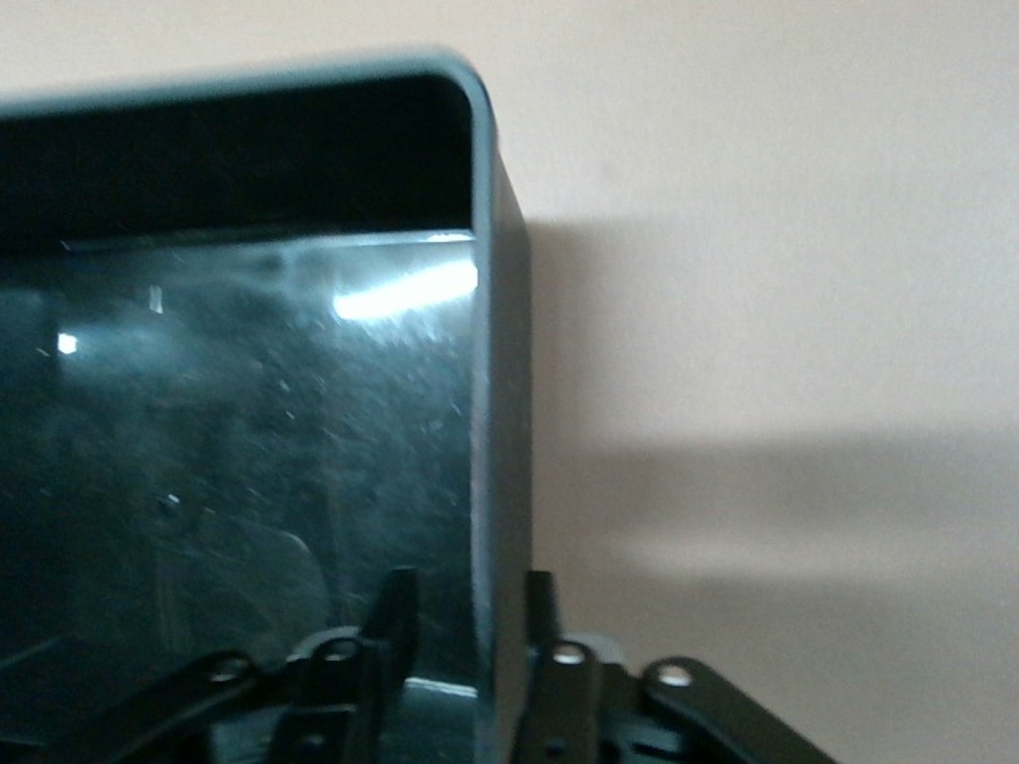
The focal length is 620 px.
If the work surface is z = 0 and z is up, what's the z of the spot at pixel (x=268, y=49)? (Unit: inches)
0.0 inches
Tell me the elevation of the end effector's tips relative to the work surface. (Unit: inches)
2.6 inches
